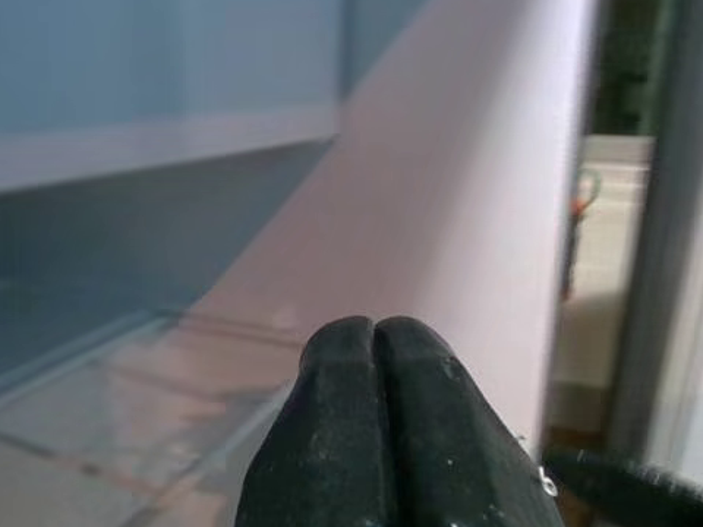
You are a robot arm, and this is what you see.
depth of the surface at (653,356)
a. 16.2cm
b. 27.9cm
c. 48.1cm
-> b.
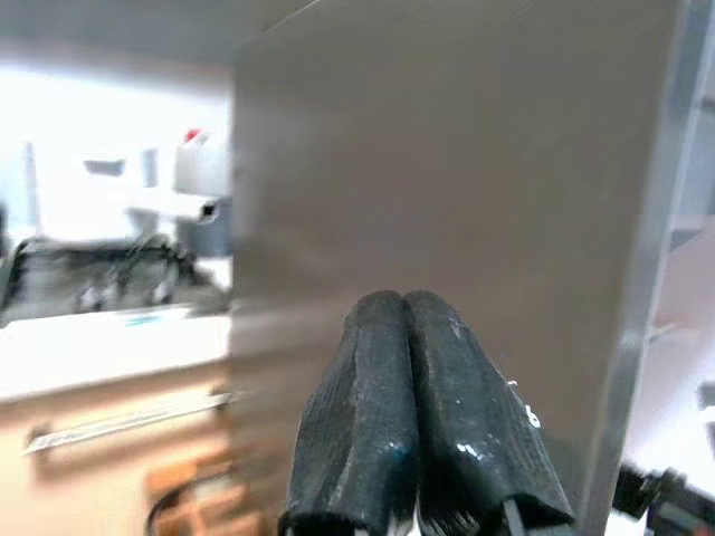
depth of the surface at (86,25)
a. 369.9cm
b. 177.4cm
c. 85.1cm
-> c.
